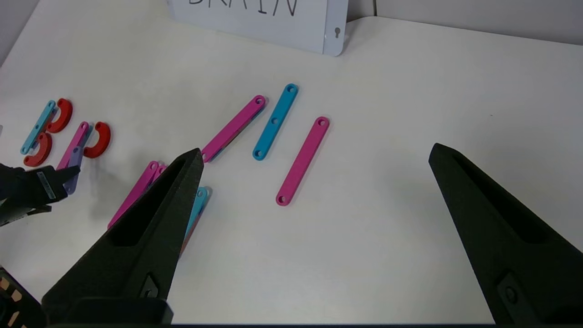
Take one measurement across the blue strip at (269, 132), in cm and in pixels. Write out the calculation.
Real span: about 11.9 cm
Endpoints: (256, 159), (294, 84)
Apparent span = sqrt((294 - 256)^2 + (159 - 84)^2) = 84 px
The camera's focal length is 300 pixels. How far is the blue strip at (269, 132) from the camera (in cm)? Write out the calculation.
Depth = focal length * real span / apparent span = 300 * 11.9 / 84 = 42.5 cm
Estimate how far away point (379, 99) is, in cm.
38.3
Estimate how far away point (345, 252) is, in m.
0.347
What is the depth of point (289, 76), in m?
0.435
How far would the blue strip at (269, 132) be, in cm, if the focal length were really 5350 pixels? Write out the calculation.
Depth = focal length * real span / apparent span = 5350 * 11.9 / 84 = 757.9 cm
